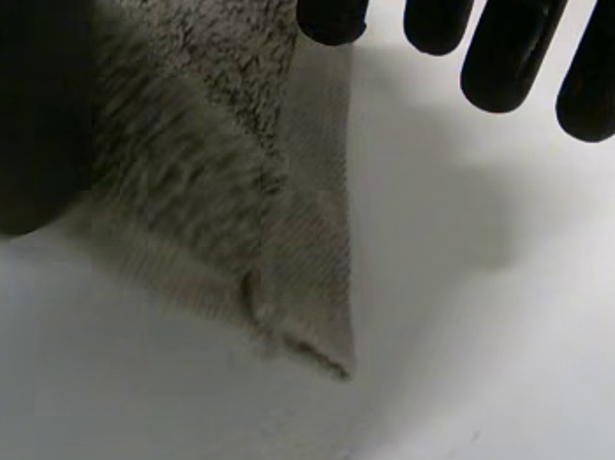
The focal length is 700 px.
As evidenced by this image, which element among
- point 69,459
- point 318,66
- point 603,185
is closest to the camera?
point 69,459

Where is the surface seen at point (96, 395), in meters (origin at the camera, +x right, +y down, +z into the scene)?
(-0.027, 0.021, 0.095)

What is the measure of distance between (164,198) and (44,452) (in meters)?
0.046

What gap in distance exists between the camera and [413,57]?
200 millimetres

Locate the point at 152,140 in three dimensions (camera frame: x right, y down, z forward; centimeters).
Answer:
(-2.8, -1.6, 12.7)

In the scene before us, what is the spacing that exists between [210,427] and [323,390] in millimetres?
20

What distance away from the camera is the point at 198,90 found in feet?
0.459

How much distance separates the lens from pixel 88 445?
0.091 metres

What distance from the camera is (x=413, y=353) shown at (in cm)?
12.7

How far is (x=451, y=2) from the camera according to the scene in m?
0.141

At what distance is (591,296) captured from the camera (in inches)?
6.53

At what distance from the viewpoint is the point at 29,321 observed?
97 mm

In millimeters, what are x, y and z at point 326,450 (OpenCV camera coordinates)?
(3, 32, 107)

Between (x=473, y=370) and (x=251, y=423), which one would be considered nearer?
(x=251, y=423)

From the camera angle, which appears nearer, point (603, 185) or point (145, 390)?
point (145, 390)

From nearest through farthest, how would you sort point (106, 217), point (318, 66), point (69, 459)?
point (69, 459), point (106, 217), point (318, 66)

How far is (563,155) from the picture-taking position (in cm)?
20.6

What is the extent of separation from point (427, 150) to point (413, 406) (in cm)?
7.3

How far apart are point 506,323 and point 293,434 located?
0.195 feet

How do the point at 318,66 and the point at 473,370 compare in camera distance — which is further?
the point at 318,66

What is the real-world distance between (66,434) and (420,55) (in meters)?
0.150

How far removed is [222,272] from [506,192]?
0.090 metres

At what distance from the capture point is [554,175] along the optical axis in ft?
0.640
